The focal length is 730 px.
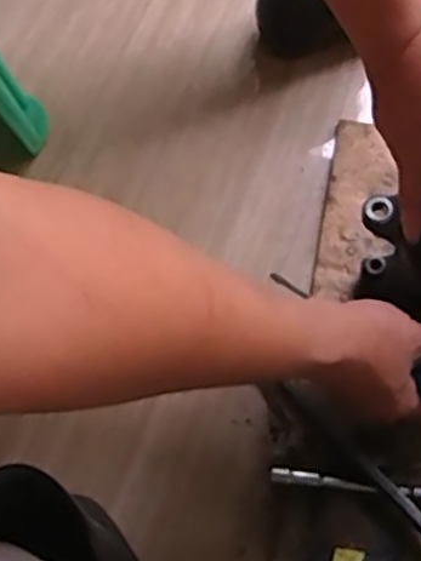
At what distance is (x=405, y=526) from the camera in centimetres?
56.7

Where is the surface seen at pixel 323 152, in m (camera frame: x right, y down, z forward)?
(0.112, -0.127, 0.718)

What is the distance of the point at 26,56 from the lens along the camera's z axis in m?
0.779

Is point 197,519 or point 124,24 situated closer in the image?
point 197,519

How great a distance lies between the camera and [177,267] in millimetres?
334

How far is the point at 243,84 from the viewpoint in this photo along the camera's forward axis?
0.753 meters

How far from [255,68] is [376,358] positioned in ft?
1.383

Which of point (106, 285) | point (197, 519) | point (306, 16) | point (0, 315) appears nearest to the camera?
point (0, 315)

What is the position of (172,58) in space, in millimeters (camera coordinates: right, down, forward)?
(-39, -233, 774)

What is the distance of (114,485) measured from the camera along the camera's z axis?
0.595 m

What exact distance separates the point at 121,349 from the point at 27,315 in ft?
0.145

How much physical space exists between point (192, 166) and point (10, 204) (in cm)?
44.7

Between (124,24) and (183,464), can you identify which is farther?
(124,24)

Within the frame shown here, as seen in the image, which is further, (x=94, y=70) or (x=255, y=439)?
(x=94, y=70)

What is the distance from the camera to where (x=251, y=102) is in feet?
2.430

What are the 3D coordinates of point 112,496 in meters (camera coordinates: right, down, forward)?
(-0.079, 0.174, 0.591)

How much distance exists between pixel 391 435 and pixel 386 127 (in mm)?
276

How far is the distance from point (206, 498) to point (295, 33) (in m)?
0.465

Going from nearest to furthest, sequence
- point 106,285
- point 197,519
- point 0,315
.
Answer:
point 0,315
point 106,285
point 197,519

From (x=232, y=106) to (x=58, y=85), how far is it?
18.1cm

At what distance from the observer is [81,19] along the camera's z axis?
0.796 m

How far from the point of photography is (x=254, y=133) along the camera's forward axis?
724 millimetres

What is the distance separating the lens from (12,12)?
79.5cm
